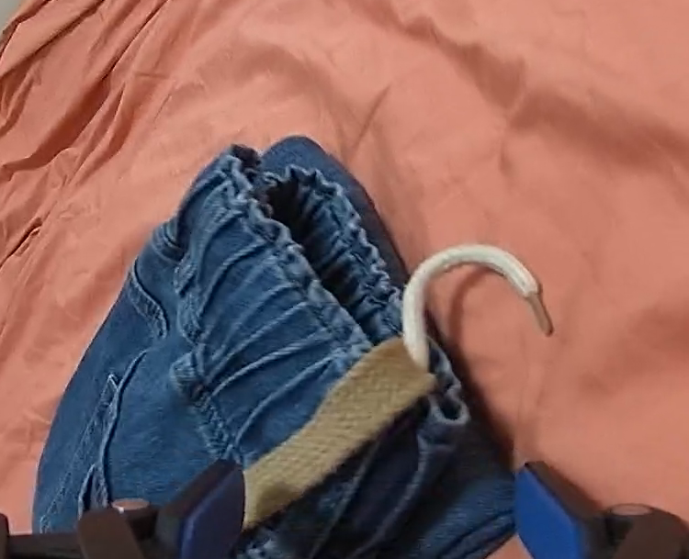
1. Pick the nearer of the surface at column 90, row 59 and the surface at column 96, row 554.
The surface at column 96, row 554.
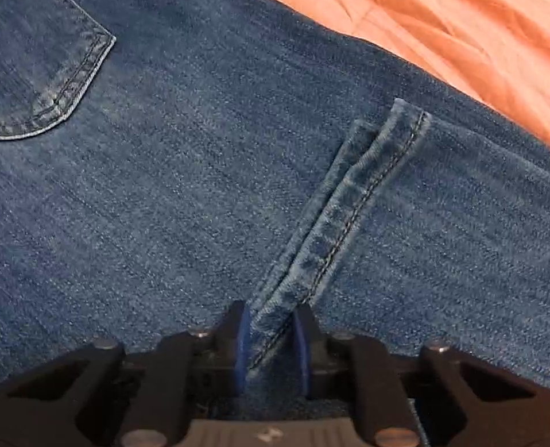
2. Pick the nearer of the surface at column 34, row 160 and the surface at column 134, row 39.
The surface at column 34, row 160.
